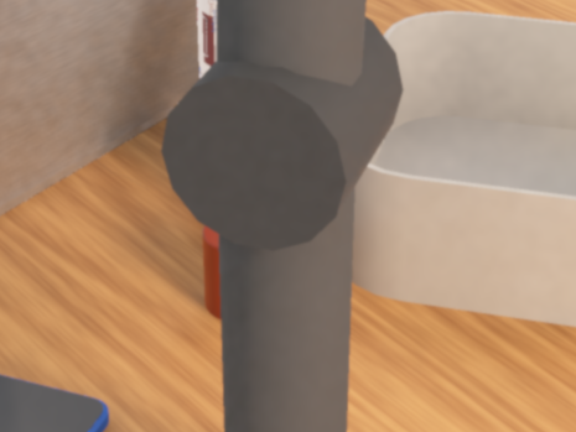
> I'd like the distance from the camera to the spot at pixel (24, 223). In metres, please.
0.750
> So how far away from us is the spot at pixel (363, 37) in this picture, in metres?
0.416
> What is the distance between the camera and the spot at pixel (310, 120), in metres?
0.395
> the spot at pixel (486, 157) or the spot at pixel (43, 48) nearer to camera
spot at pixel (43, 48)
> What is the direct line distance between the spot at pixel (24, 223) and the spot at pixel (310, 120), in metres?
0.386
